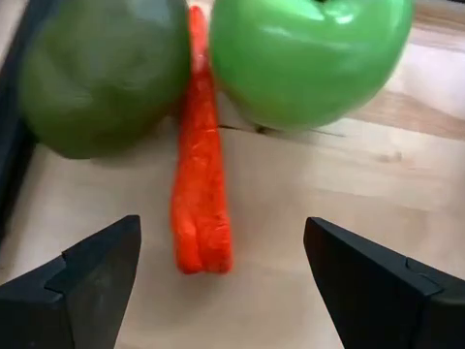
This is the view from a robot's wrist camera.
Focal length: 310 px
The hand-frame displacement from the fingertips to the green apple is 1.2 inches to the right, 2.2 inches up and 1.2 inches forward.
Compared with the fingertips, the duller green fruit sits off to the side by 1.9 inches to the left.
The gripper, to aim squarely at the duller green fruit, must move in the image up.
